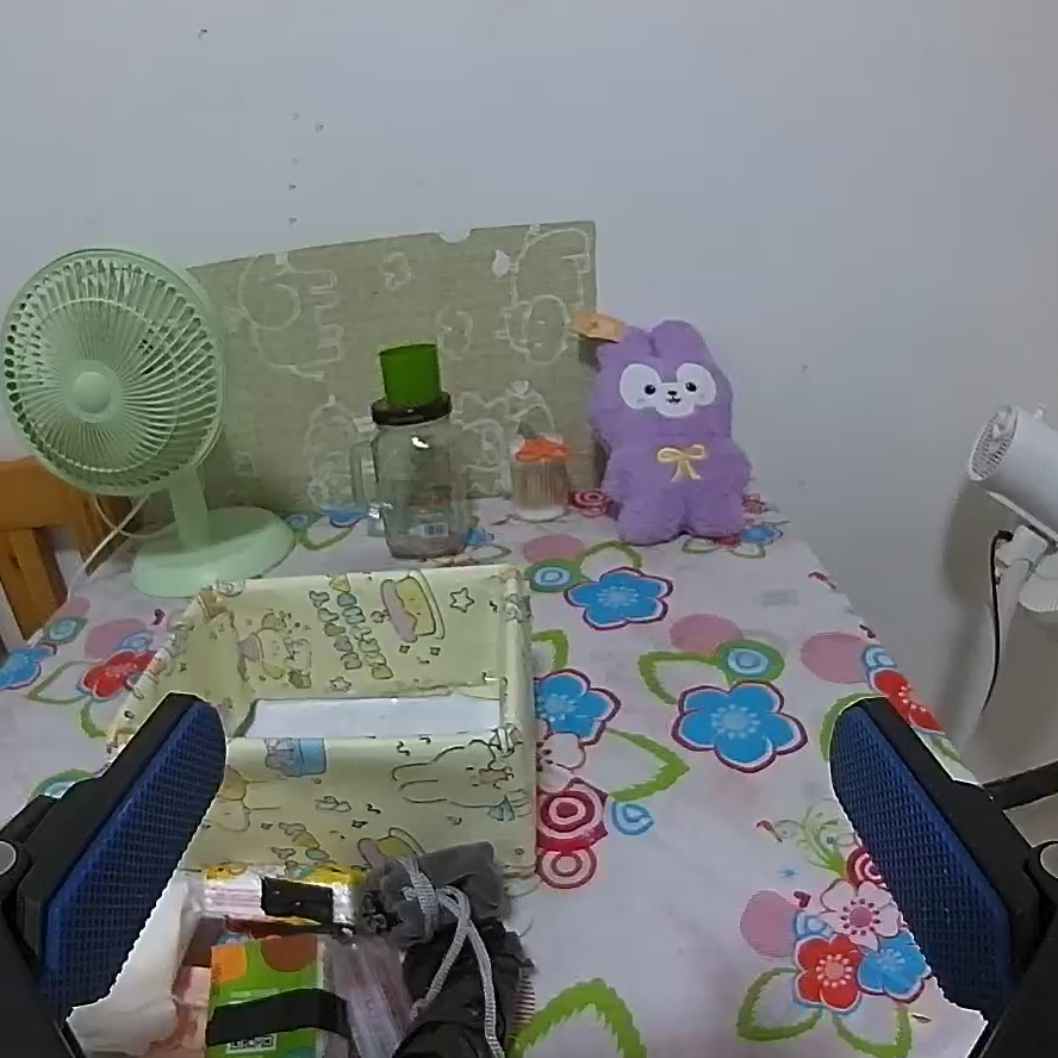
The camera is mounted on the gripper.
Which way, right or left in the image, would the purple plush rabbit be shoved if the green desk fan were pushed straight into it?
Right.

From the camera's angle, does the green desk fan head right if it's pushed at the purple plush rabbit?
Yes.

